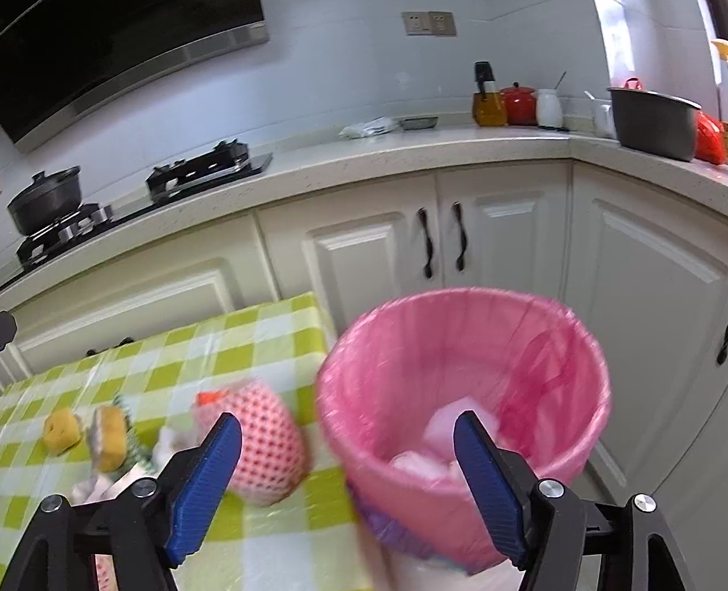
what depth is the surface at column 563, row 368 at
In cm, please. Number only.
29.1
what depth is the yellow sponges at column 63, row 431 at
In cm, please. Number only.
30.8
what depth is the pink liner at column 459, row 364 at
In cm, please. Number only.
40.1
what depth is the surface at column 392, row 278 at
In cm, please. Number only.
62.5
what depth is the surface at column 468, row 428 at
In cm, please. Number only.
10.2
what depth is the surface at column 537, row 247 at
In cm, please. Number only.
65.7
